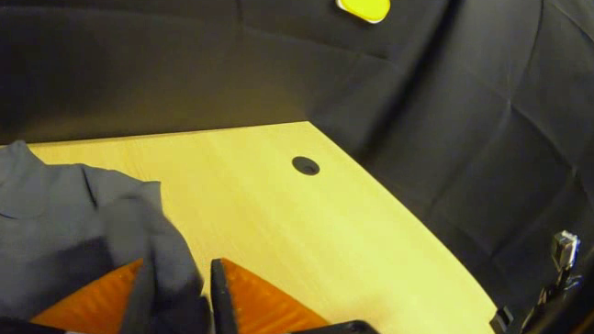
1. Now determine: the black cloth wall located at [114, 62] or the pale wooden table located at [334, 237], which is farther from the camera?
the pale wooden table
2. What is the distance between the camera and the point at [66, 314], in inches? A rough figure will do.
about 3 in
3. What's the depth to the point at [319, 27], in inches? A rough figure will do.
about 15 in
